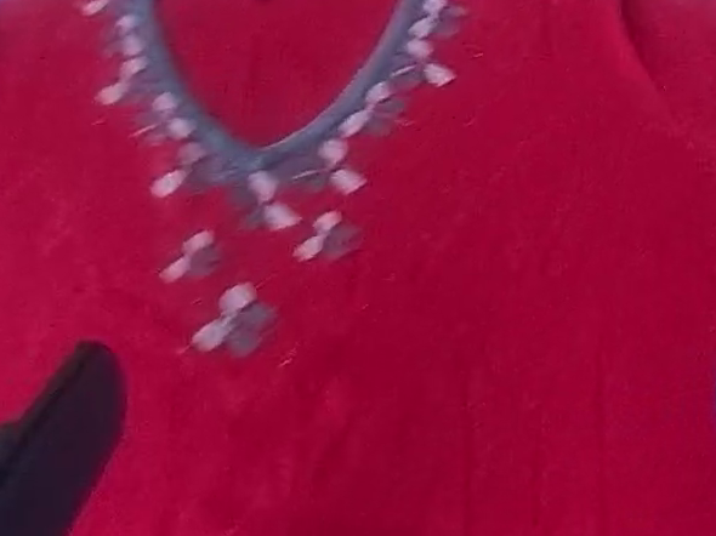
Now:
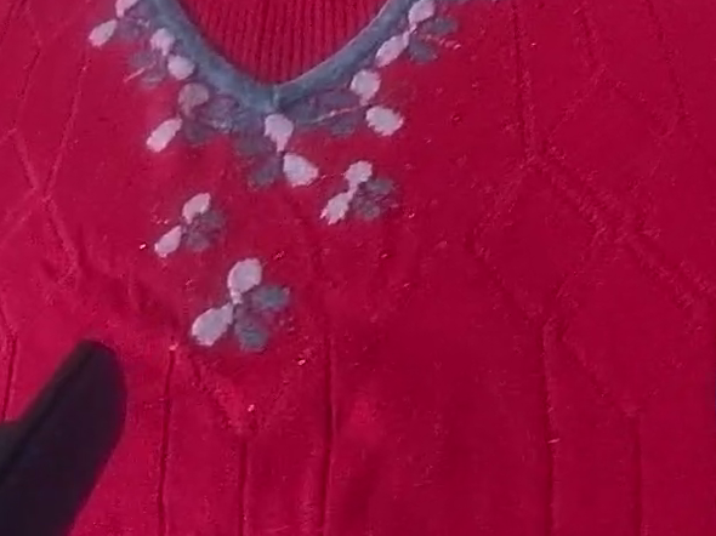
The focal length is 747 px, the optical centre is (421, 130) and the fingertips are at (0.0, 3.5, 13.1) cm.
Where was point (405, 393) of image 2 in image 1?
[363, 389]
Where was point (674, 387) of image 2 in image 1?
[567, 389]
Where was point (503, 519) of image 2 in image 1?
[436, 484]
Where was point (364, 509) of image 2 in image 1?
[331, 476]
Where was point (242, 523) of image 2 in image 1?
[237, 485]
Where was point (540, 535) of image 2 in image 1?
[464, 497]
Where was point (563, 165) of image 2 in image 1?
[488, 220]
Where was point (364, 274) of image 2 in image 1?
[332, 298]
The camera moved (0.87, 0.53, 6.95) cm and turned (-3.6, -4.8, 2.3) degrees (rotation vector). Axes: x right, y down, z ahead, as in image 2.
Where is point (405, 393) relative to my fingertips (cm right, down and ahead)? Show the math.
Match in image 1: (363, 389)
Lens distortion: small
Corrected for the turn = (363, 389) rotated by (3.6, 4.8, -2.3) degrees = (435, 338)
Parallax in y = 338 − 393 = -55 px
Pixels from centre = 338 − 130 = 208 px
Depth = (focal length × move down − pixels from centre × move ahead) ÷ parallax = (747 × 0.53 − 208 × 6.95) ÷ (-55) = (395.91 − 1445.6) ÷ (-55) = -1049.69 ÷ (-55) = 19.1 cm
Right of the camera ≈ -0.4 cm
Down from the camera ≈ 7.0 cm
From the fingertips = (right, down, depth) − fingertips = (-0.4, 7.0, 19.1) − (0.0, 3.5, 13.1) = (-0.4, 3.5, 6.0) cm
Between the fingers? no
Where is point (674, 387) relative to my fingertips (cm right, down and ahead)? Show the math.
Match in image 1: (567, 389)
Lens distortion: large, but it mostly cancels out here
Corrected for the turn = (567, 389) rotated by (3.6, 4.8, -2.3) degrees = (639, 335)
Parallax in y = 335 − 387 = -52 px
Pixels from centre = 335 − 130 = 205 px
Depth = (focal length × move down − pixels from centre × move ahead) ÷ parallax = (747 × 0.53 − 205 × 6.95) ÷ (-52) = (395.91 − 1424.75) ÷ (-52) = -1028.84 ÷ (-52) = 19.8 cm
Right of the camera ≈ 7.3 cm
Down from the camera ≈ 7.4 cm
From the fingertips = (right, down, depth) − fingertips = (7.3, 7.4, 19.8) − (0.0, 3.5, 13.1) = (7.3, 3.9, 6.7) cm
Between the fingers? no
